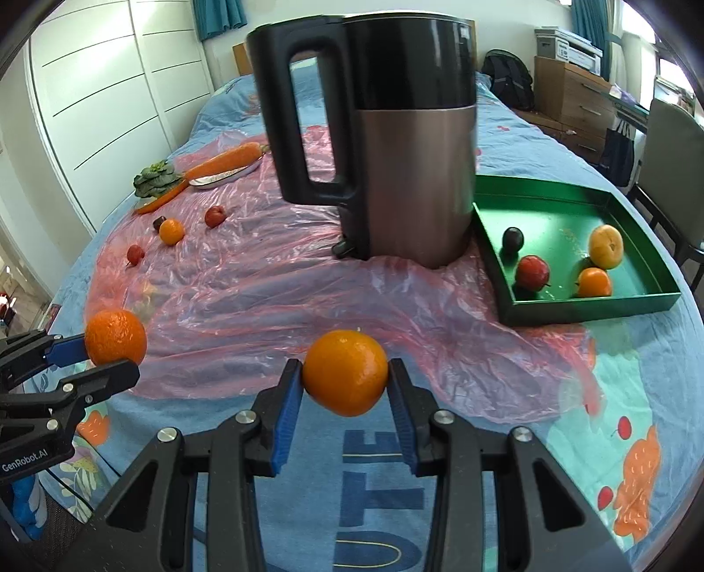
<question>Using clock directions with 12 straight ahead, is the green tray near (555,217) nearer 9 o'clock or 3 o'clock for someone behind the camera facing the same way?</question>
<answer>3 o'clock</answer>
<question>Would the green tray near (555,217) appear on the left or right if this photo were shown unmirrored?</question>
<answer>right</answer>
